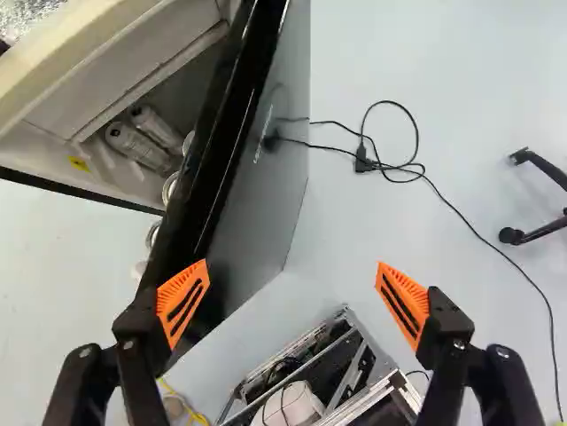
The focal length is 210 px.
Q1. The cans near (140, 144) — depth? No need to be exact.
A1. 19 inches.

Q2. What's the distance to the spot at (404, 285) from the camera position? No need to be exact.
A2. 6 inches.

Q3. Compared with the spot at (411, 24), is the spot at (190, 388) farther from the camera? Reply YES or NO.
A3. NO.

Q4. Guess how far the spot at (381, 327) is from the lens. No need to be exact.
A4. 35 inches.

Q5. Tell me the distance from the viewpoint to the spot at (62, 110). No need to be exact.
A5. 11 inches.

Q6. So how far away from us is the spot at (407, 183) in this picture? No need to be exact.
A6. 38 inches.

